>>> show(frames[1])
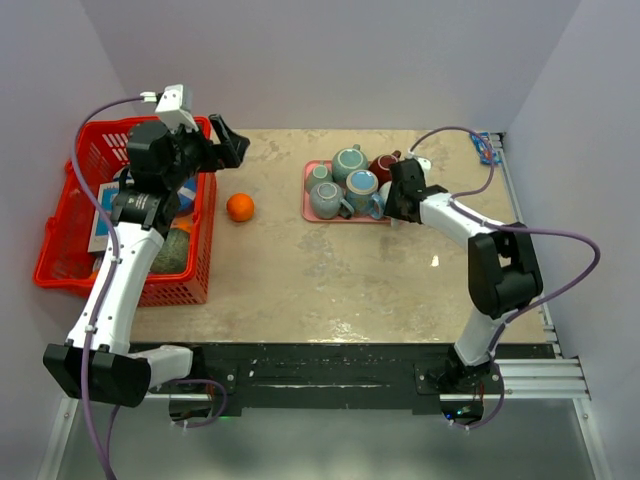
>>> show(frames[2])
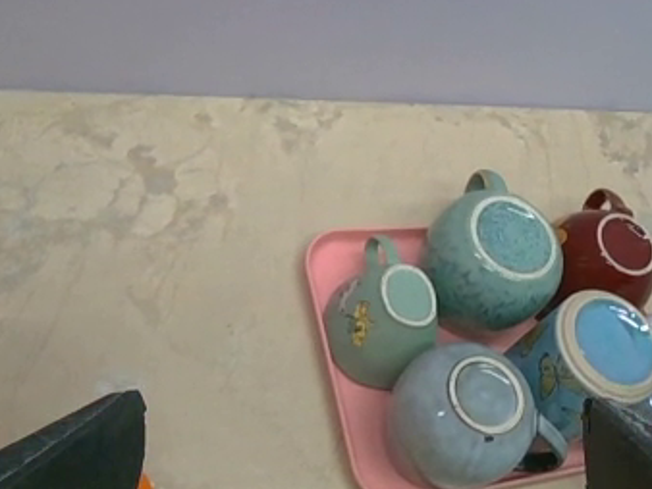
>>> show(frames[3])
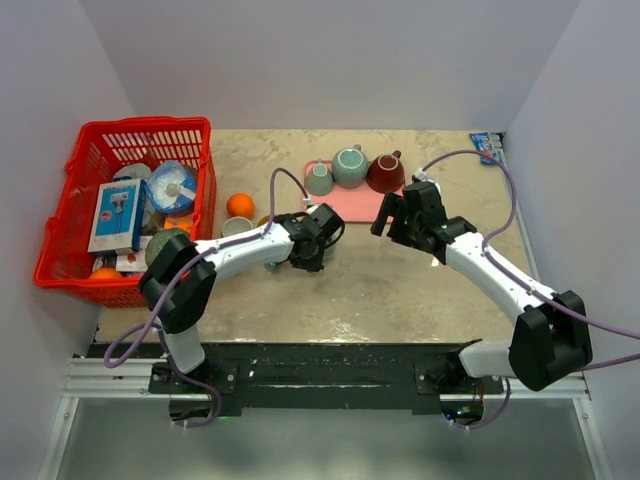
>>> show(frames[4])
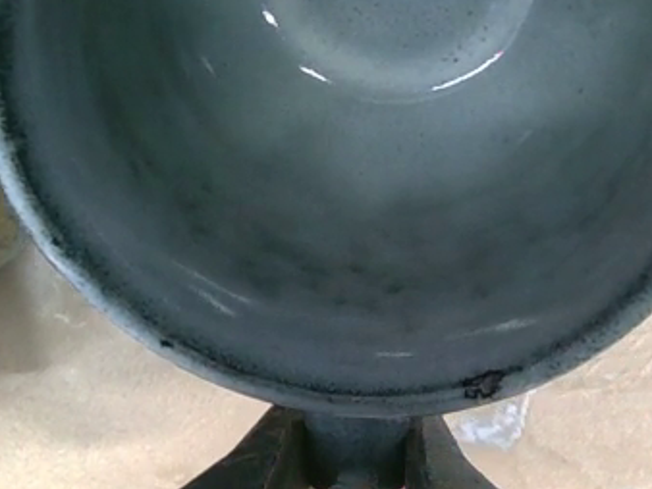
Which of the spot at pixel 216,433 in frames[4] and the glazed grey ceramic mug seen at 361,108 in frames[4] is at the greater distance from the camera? Farther: the spot at pixel 216,433 in frames[4]
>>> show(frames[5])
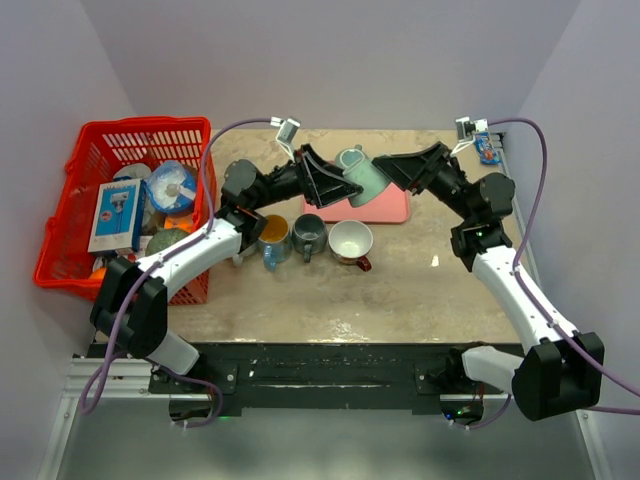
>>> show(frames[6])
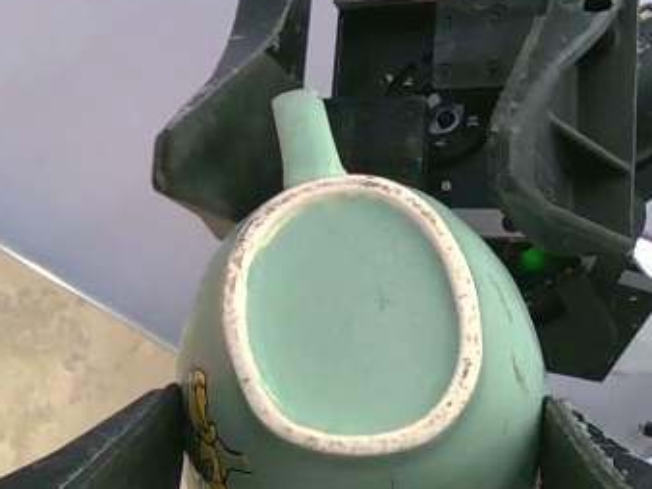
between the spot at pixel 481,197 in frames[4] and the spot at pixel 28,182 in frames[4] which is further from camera the spot at pixel 481,197 in frames[4]
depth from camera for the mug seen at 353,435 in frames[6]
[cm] The camera is 11.5 centimetres from the mug seen at 353,435 in frames[6].
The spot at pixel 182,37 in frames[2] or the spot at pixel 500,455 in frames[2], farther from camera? The spot at pixel 182,37 in frames[2] sits farther back.
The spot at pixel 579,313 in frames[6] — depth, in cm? That's 31.6 centimetres.
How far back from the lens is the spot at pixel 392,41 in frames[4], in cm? Close to 11.5 centimetres.
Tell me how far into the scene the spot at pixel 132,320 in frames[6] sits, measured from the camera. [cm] I'd say 78.1 centimetres.
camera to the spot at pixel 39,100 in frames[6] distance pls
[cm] That's 69.4 centimetres.
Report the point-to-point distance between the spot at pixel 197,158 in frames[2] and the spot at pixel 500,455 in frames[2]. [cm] That's roughly 32.8 centimetres.
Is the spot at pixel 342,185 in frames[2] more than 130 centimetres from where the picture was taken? No
